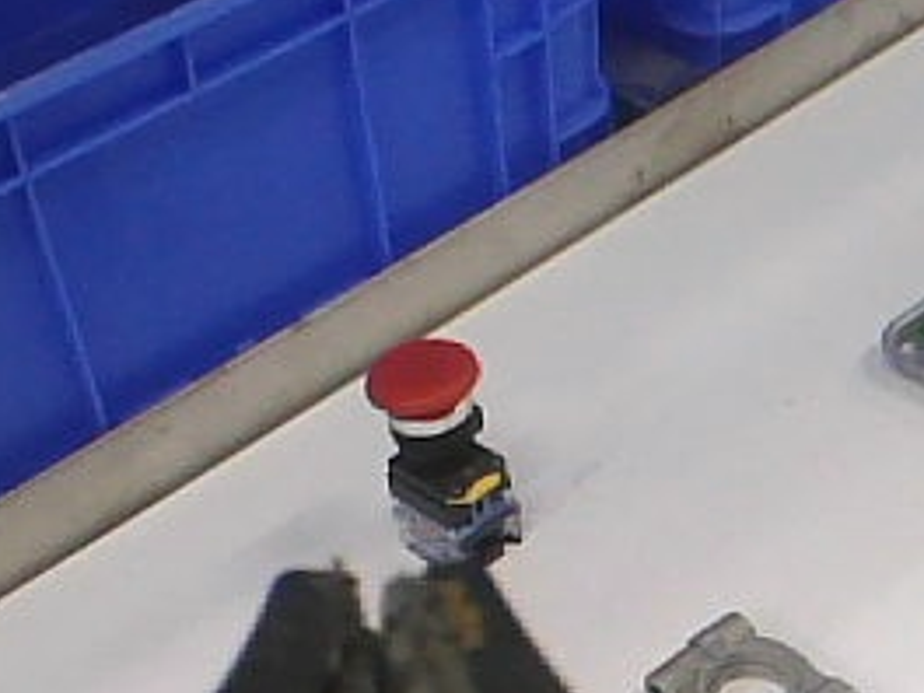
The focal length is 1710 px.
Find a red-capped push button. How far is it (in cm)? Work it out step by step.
Pixel: (428, 376)
Endpoints: (365, 381), (477, 381)
Span in the image = 477 − 365 = 112 px
True span ≈ 3.7 cm
Distance from the camera = focal length × true span / span in the image = 1710 × 3.7 / 112 = 56.5 cm
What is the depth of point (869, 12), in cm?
82.3
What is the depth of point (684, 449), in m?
0.617
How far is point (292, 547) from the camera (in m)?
0.619
